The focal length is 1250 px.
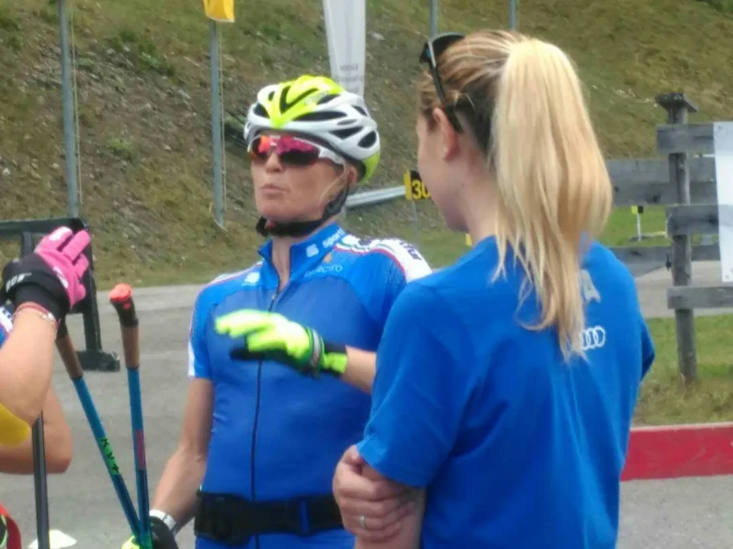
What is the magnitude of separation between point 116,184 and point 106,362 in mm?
20037

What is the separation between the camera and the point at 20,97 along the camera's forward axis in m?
22.7

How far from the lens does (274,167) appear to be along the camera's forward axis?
3.00 m

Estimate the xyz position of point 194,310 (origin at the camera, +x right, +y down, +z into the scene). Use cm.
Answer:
(-43, 9, 316)

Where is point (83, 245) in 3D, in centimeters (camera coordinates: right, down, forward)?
(-59, -6, 260)

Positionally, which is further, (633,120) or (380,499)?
(633,120)

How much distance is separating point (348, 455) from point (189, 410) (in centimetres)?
112

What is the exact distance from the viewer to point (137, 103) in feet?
79.8

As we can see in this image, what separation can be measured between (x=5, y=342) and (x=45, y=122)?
20.7 meters

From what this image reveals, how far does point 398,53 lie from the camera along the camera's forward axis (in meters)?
32.5

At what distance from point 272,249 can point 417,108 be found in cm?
95

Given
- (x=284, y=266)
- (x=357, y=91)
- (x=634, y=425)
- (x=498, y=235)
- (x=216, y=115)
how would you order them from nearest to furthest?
(x=498, y=235)
(x=284, y=266)
(x=634, y=425)
(x=357, y=91)
(x=216, y=115)

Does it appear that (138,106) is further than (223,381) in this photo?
Yes

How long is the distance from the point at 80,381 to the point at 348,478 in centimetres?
93

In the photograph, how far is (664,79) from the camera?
141 feet

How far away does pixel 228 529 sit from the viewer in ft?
9.27

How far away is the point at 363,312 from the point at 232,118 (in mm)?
23261

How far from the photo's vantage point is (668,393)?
8.60 m

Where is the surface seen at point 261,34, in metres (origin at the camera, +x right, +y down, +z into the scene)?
(-2.49, -5.71, 29.70)

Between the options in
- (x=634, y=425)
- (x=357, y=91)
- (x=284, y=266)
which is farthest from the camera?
(x=357, y=91)

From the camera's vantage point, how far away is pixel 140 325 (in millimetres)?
14383

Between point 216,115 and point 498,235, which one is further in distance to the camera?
point 216,115

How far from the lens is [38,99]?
2291cm
